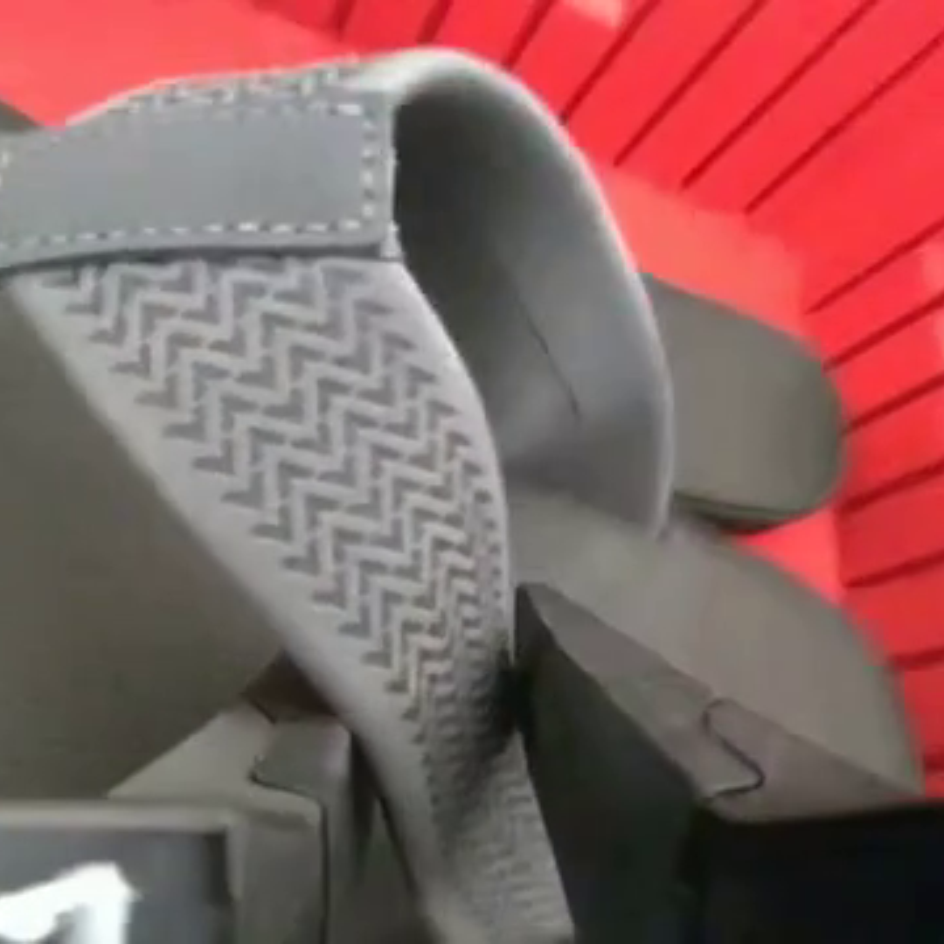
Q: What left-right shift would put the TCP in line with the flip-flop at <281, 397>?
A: left 0.018 m
